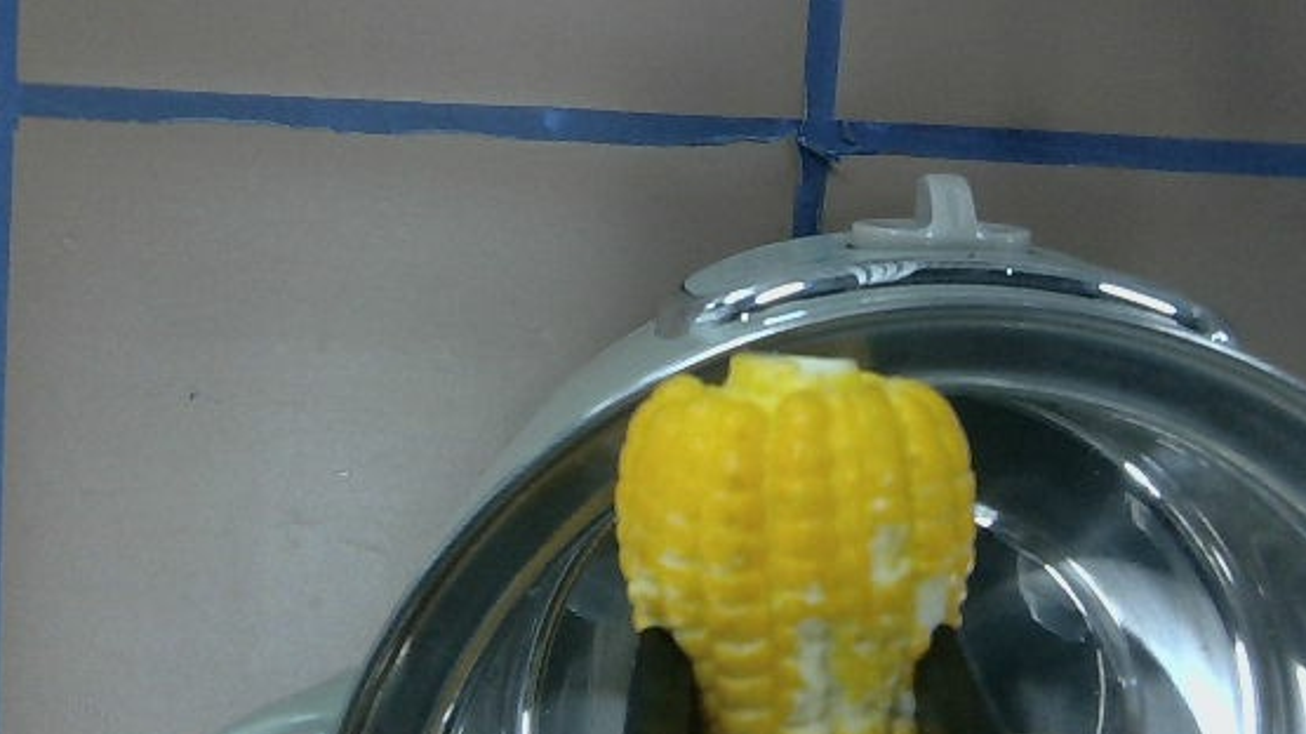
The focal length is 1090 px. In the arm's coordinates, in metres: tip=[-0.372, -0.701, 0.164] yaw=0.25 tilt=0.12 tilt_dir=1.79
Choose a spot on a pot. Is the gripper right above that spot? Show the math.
Pot: pixel (940, 288)
Going straight down, the gripper lands at: (794, 694)
Error right in the image ≈ 0.030 m
Error up in the image ≈ 0.060 m
Image right, in the arm's axes = (cos(yaw), sin(yaw)) = (cos(0.25), sin(0.25)) = (0.969, 0.247)
Image up, in the arm's axes = (-sin(yaw), cos(yaw)) = (-0.247, 0.969)
Move = error right · image right + error up · image up = 0.030 · (0.969, 0.247) + 0.060 · (-0.247, 0.969) = (0.014, 0.066) m
Target = tip + move = (-0.372, -0.701) + (0.014, 0.066) = (-0.358, -0.635) m
Length of the move = √(0.014² + 0.066²) = 0.067 m
Lined up (within 0.02 m)? 0.067 ≥ 0.02, so no
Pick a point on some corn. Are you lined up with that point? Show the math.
Corn: pixel (798, 514)
Going straight down, the gripper lands at: (794, 694)
Error right in the image ≈ 0.000 m
Error up in the image ≈ 0.029 m
Image right, in the arm's axes = (cos(yaw), sin(yaw)) = (cos(0.25), sin(0.25)) = (0.969, 0.247)
Image up, in the arm's axes = (-sin(yaw), cos(yaw)) = (-0.247, 0.969)
Move = error right · image right + error up · image up = 0.000 · (0.969, 0.247) + 0.029 · (-0.247, 0.969) = (-0.007, 0.028) m
Target = tip + move = (-0.372, -0.701) + (-0.007, 0.028) = (-0.379, -0.673) m
Length of the move = √((-0.007)² + 0.028²) = 0.029 m
Lined up (within 0.02 m)? 0.029 ≥ 0.02, so no
